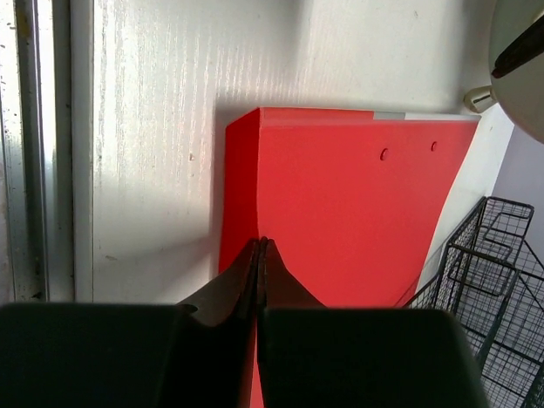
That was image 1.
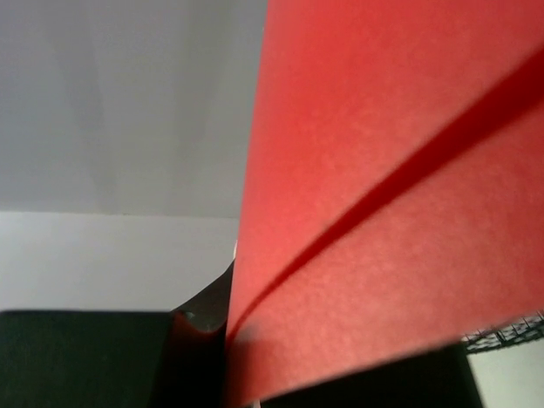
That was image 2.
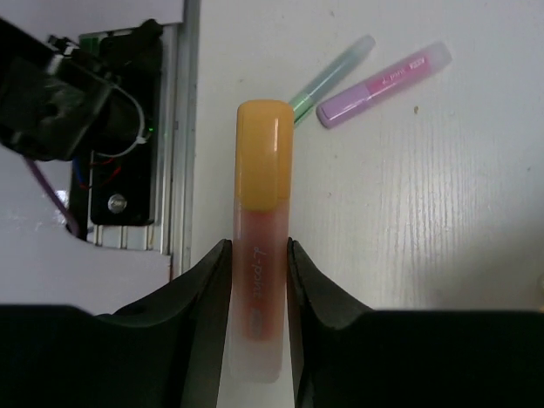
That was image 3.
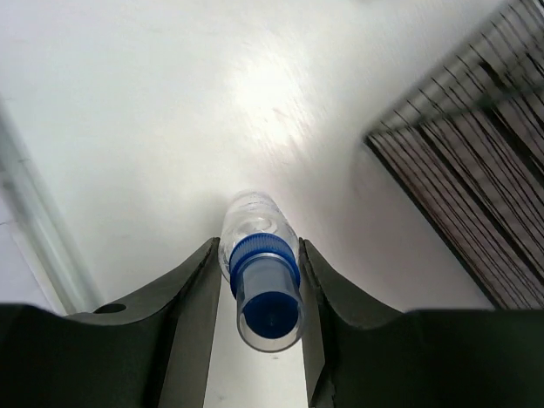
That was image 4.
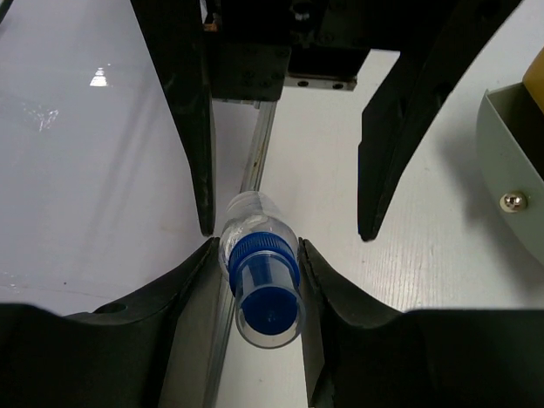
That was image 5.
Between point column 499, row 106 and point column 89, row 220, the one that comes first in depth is point column 499, row 106.
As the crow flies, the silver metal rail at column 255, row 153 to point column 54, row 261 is 28.6 cm.
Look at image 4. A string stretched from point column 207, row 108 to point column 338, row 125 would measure 11.2 cm.
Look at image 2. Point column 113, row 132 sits 69.8 cm from the camera.
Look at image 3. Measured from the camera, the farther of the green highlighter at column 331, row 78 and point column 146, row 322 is the green highlighter at column 331, row 78.
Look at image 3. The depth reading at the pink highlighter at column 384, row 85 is 29.2 cm.
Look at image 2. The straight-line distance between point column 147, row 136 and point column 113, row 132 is 6.6 cm.
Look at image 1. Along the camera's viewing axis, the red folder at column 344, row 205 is 21.8 cm out.
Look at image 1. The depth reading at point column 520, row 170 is 60.8 cm.
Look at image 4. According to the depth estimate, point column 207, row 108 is 28.3 cm from the camera.
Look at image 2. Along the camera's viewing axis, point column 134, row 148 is 75.0 cm out.
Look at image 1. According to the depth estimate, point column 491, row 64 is 30.8 cm from the camera.
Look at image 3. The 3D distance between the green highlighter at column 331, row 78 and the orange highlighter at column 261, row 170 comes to 20.5 cm.
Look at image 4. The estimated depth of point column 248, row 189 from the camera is 28.9 cm.
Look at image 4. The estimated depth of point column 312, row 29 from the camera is 29.3 cm.
